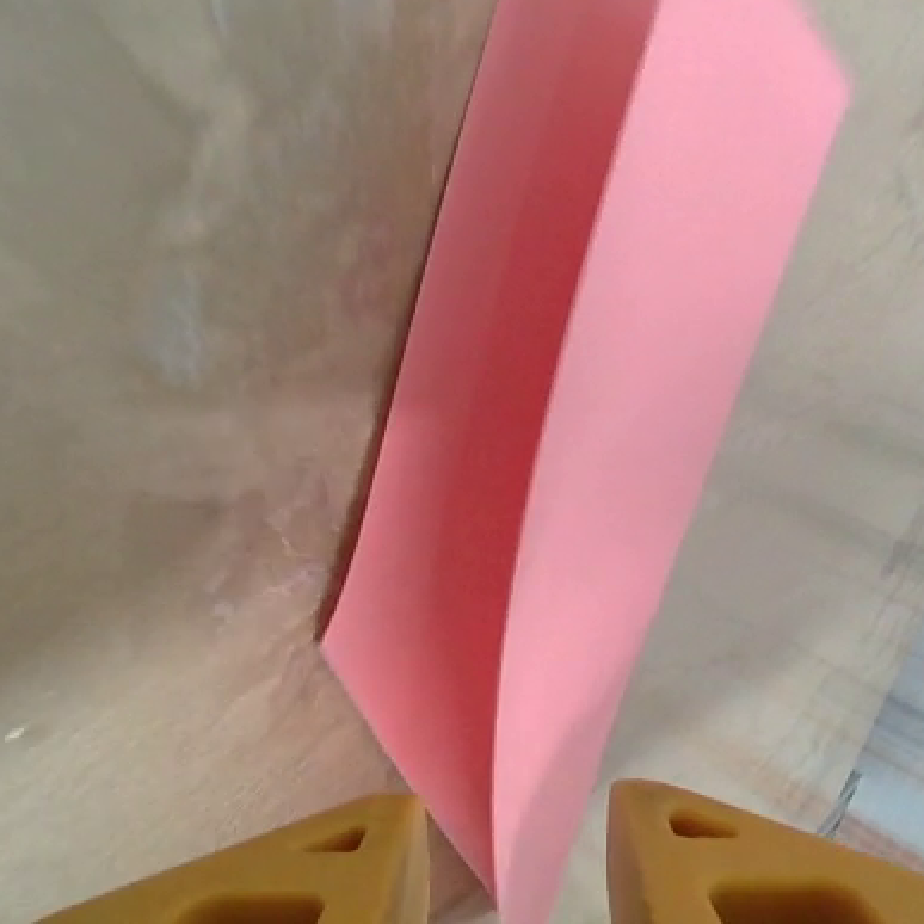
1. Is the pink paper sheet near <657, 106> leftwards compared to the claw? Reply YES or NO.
NO
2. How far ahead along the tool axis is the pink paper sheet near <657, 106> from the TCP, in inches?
2.8 in
